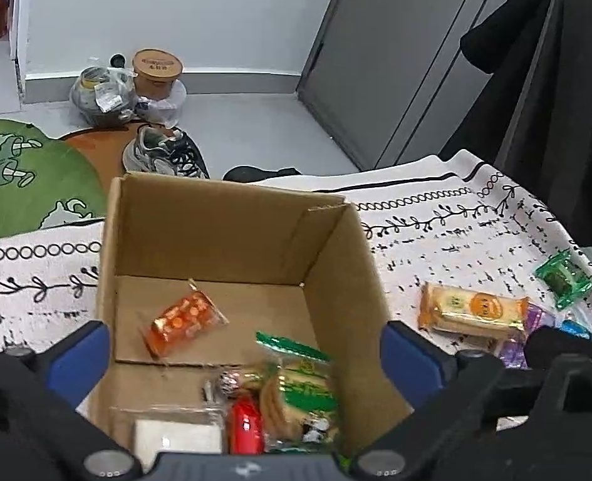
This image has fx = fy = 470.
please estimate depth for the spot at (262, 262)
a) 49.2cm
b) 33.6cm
b
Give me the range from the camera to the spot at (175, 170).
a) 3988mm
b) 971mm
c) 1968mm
b
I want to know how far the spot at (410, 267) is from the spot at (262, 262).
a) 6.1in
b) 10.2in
a
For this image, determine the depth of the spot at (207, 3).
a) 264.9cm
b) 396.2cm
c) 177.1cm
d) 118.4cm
d
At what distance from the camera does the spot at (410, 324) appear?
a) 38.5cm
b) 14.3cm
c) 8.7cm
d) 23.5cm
a
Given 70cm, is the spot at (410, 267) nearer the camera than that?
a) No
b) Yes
b
